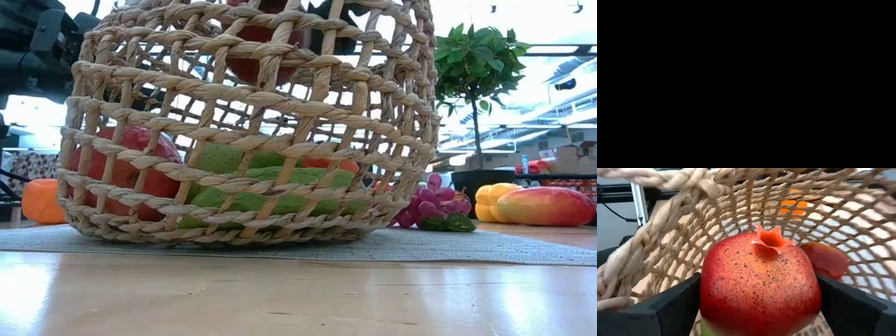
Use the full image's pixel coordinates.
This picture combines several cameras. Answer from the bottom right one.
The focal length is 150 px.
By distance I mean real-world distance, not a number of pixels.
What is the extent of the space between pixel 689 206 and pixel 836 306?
0.130 m

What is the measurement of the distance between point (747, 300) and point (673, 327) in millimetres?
36

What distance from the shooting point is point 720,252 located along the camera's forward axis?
0.283 ft

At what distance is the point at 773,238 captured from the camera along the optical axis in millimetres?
87

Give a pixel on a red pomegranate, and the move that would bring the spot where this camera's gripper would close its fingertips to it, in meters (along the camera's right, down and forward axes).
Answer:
[760,285], offset (-0.003, -0.002, -0.033)

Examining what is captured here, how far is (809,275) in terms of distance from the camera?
8.6 cm

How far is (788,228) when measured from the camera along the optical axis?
27.1 cm

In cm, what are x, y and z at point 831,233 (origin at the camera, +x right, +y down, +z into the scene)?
(14.2, -3.2, 24.8)

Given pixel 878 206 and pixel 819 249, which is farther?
pixel 819 249

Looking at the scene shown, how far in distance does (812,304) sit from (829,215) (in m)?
0.180

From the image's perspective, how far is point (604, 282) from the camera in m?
0.093

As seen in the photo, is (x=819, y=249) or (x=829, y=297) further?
(x=819, y=249)

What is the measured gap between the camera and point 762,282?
0.077 meters

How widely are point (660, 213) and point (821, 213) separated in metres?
0.206

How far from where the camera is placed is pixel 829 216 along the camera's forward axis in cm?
22.0

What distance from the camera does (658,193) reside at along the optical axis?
1.453ft

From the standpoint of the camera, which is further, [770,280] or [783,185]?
[783,185]

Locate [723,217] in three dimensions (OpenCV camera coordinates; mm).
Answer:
(-31, -50, 217)
